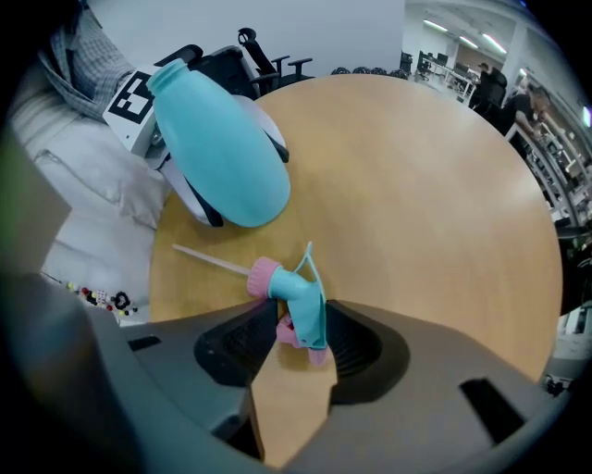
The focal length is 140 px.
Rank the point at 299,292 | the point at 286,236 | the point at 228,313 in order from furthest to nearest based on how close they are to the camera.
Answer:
the point at 286,236
the point at 299,292
the point at 228,313

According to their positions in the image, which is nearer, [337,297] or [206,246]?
[337,297]

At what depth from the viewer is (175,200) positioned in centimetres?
19.6

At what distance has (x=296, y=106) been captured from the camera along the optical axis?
0.234m

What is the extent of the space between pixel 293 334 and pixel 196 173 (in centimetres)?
14.6

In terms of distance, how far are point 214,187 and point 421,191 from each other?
0.710 feet

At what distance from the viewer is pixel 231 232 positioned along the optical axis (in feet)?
0.501

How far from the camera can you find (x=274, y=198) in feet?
0.414

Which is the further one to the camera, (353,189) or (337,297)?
(353,189)

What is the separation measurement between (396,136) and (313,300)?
0.260m

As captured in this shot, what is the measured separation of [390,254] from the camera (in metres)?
0.117

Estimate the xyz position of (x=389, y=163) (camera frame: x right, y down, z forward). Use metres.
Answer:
(0.119, -0.091, 0.153)

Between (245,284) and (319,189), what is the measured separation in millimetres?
131

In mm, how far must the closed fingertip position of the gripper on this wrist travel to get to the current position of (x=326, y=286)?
34

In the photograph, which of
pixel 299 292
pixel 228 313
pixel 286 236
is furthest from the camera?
pixel 286 236

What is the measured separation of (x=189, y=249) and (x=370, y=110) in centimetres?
38.8

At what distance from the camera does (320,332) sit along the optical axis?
0.357ft

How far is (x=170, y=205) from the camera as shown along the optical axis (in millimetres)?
195

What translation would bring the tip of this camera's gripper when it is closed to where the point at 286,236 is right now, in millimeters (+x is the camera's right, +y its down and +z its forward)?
(-6, -49, 34)

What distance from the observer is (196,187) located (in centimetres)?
9.6

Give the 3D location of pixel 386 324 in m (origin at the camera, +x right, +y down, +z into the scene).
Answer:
(0.040, 0.042, 0.051)

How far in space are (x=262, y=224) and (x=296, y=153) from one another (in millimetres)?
116

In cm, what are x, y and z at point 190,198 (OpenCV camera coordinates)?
(-10.8, -3.4, 11.7)

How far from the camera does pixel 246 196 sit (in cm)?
10.9

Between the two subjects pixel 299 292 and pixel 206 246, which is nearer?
pixel 299 292

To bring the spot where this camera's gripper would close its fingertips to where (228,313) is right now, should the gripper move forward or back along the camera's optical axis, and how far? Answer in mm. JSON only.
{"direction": "back", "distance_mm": 41}

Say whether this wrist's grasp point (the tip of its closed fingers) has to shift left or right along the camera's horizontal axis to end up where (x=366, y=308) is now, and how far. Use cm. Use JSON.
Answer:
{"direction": "right", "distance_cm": 4.9}
